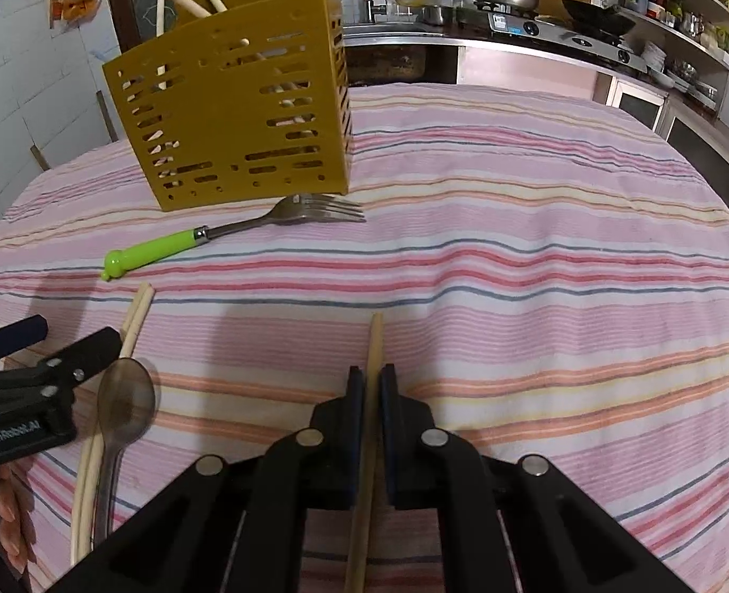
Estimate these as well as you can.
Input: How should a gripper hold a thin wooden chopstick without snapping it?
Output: Grip it gently near the middle and avoid bending it sideways.
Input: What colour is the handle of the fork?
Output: The fork's handle is bright green.
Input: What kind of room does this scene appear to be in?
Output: It appears to be a kitchen, with a stove and counter in the background.
Input: How much is the distance from the single chopstick at x=375, y=339 to the brown translucent spoon at x=125, y=403, in mm? Number only.
Output: 117
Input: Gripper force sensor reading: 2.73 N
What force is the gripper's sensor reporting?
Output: 2.73 N
